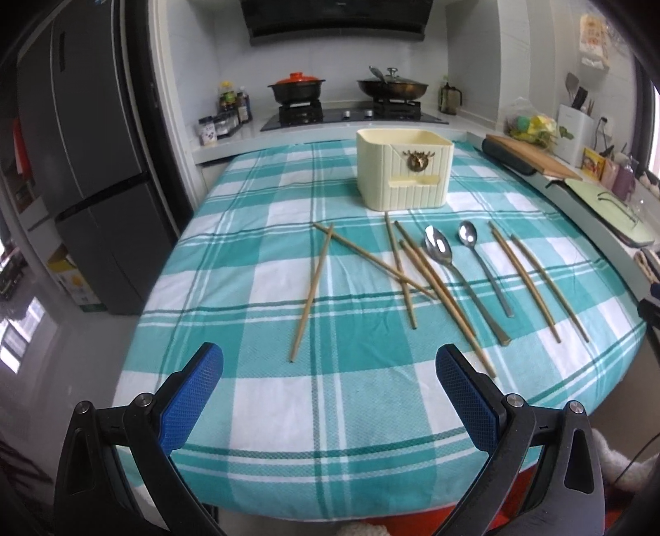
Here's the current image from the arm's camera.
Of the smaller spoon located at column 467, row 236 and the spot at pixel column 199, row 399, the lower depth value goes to the spot at pixel column 199, row 399.
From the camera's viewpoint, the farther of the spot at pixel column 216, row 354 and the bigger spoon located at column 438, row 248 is the bigger spoon located at column 438, row 248.
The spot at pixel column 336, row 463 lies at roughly 16 cm from the camera.
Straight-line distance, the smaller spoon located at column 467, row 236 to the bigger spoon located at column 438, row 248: 7 cm.
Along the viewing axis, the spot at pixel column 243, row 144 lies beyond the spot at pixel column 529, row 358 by 56 cm.
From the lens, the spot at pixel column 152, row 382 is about 22 cm away.
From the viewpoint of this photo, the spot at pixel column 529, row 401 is 17 cm away.
